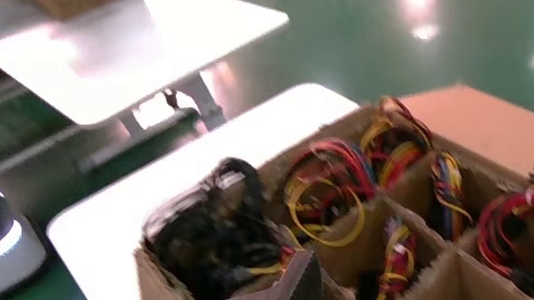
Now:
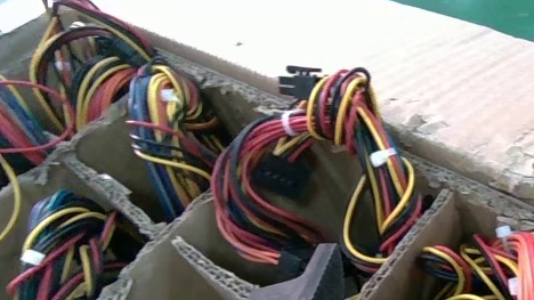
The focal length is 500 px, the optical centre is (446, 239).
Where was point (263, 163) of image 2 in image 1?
[507, 217]
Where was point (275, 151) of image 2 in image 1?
[515, 212]
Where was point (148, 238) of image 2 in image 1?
[443, 248]
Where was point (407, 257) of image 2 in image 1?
out of view
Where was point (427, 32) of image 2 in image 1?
out of view
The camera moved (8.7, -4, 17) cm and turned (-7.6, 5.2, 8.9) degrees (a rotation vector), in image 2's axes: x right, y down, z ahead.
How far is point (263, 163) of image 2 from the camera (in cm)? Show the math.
Same point in image 1: (507, 217)
Lens distortion: small
Corrected for the turn = (507, 217) rotated by (7.6, -5.2, -8.9) degrees = (453, 145)
Shift in x = 453 - 263 = 190 px
Pixels from centre = 453 - 446 = 7 px
Depth = (focal length · move right - pixels from centre · move ahead) / shift = (500 · 8.7 - 7 · 17) / 190 = (4350 - 119) / 190 = 4231 / 190 = 22.3 cm
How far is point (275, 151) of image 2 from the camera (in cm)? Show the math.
Same point in image 1: (515, 212)
Lens distortion: small
Corrected for the turn = (515, 212) rotated by (7.6, -5.2, -8.9) degrees = (460, 138)
Shift in x = 460 - 275 = 185 px
Pixels from centre = 460 - 446 = 14 px
Depth = (focal length · move right - pixels from centre · move ahead) / shift = (500 · 8.7 - 14 · 17) / 185 = (4350 - 238) / 185 = 4112 / 185 = 22.2 cm
